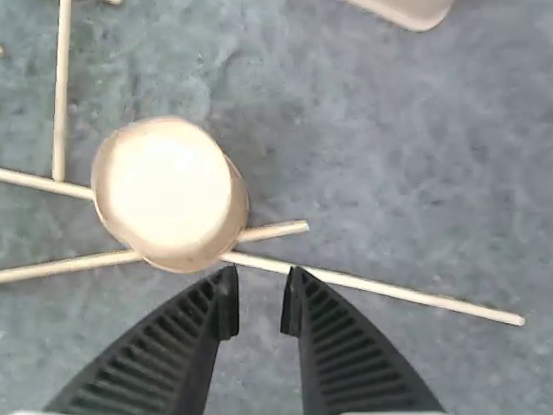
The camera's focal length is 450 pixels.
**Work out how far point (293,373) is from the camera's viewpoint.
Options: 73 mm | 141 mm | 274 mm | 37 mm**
274 mm

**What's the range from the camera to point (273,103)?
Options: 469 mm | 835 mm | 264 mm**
264 mm

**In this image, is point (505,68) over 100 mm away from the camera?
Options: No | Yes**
Yes

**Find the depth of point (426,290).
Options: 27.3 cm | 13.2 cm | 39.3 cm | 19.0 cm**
27.3 cm

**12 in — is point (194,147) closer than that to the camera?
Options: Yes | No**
Yes

